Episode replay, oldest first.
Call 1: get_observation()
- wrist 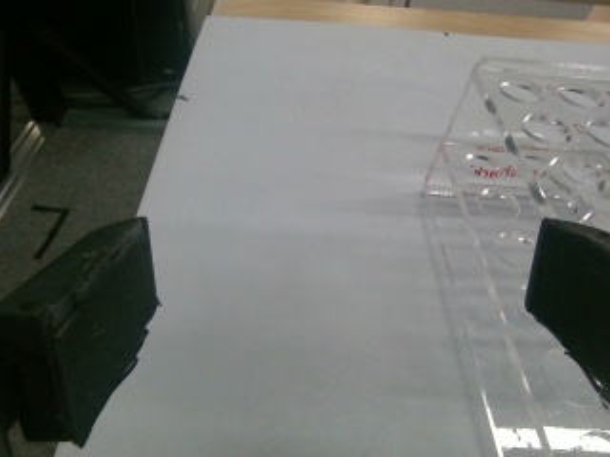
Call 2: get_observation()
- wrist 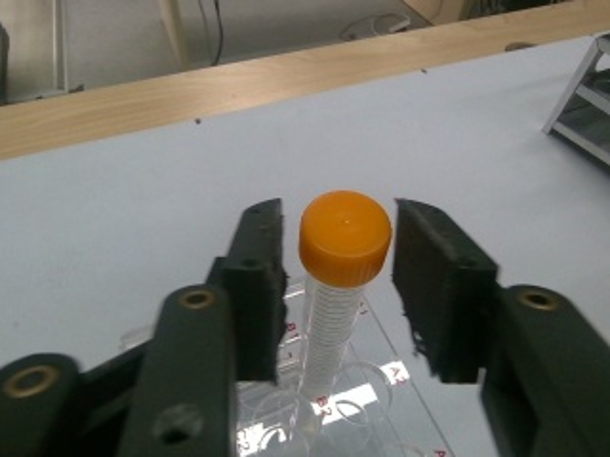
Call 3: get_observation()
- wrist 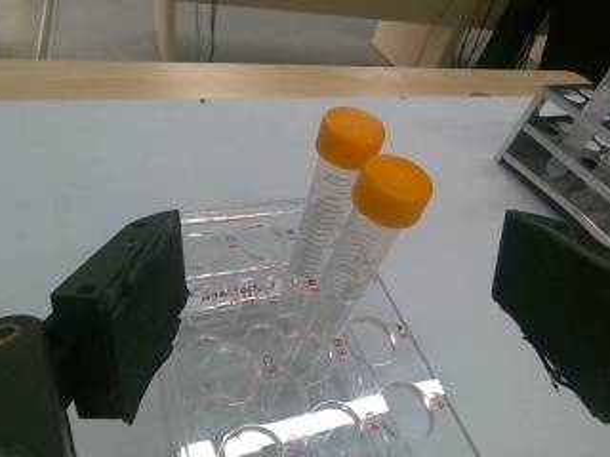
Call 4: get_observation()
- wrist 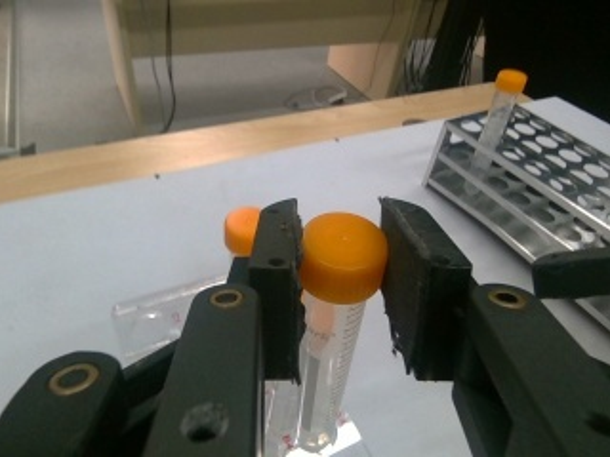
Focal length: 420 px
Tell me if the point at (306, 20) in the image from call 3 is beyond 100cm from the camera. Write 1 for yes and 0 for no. 1
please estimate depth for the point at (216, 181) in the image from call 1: The point at (216, 181) in the image from call 1 sits about 21.5cm away.
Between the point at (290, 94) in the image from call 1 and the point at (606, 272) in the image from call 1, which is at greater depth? It would be the point at (290, 94) in the image from call 1.
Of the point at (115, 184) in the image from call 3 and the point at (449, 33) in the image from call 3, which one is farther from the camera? Probably the point at (449, 33) in the image from call 3.
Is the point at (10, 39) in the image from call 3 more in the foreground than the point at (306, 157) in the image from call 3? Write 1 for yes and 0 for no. 0
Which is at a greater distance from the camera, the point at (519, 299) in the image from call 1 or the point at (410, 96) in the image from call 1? Farther: the point at (410, 96) in the image from call 1
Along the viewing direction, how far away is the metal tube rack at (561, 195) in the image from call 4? It's about 30.6cm away.
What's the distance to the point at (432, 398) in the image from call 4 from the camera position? 25.6cm or so.
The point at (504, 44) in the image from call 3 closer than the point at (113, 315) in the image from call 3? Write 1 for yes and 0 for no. 0
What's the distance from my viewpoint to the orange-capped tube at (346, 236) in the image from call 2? 7.9cm.
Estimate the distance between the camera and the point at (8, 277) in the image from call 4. Maybe 28.4cm.
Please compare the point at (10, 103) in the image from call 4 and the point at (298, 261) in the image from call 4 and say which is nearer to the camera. That's the point at (298, 261) in the image from call 4.
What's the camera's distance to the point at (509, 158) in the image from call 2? It's 29.4cm away.
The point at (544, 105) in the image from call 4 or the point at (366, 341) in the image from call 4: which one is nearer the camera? The point at (366, 341) in the image from call 4.
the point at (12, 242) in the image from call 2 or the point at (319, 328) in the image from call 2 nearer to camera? The point at (319, 328) in the image from call 2 is closest.
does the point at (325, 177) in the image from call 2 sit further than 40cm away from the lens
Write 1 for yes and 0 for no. 0
